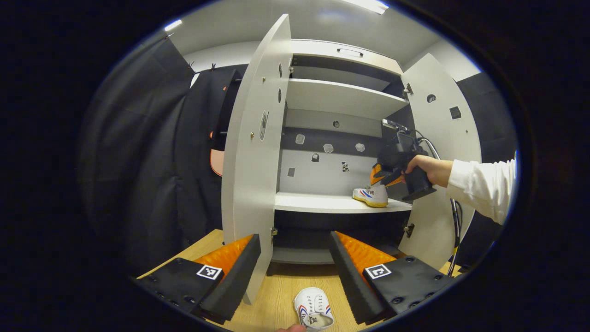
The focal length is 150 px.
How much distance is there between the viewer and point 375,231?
21.74 inches

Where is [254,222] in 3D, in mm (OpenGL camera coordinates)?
(-56, -86, -189)

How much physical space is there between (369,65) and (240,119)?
64.6 centimetres

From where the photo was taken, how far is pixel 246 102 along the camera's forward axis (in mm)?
133

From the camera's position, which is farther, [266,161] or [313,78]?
[313,78]

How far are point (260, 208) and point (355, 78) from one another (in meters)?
0.723

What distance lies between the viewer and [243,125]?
134 mm

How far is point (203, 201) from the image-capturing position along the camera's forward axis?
74.4 centimetres

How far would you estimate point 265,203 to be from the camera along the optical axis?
10.08 inches

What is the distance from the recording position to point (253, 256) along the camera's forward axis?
0.371 ft

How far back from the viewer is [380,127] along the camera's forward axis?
600 mm

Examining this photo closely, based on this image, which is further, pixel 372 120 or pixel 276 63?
pixel 372 120

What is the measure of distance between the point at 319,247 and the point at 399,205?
0.325 meters

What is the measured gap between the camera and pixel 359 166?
2.018 feet

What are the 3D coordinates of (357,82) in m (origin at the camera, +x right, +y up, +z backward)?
(0.312, 0.477, -0.564)

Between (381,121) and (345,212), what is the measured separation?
542 mm

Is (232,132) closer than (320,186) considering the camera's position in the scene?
Yes
